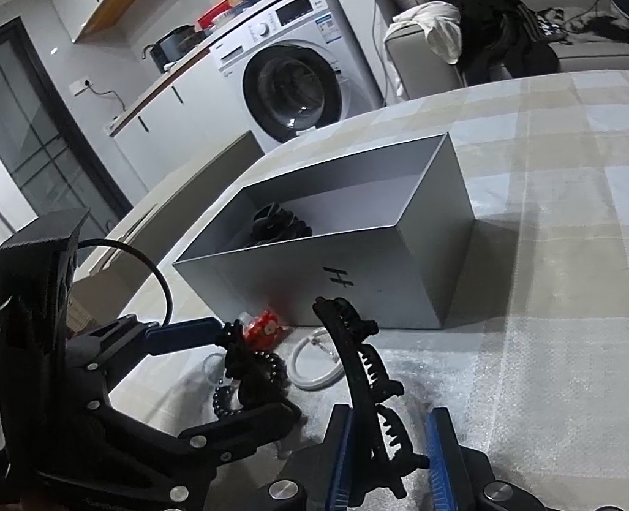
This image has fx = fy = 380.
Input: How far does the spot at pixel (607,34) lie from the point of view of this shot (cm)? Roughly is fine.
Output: Estimated at 75 centimeters.
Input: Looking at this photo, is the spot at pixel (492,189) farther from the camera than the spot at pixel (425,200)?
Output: Yes.
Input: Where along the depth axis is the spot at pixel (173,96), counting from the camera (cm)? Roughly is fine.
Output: The camera is 179 centimeters from the spot at pixel (173,96).
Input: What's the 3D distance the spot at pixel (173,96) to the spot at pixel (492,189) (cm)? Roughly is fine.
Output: Approximately 196 centimeters.
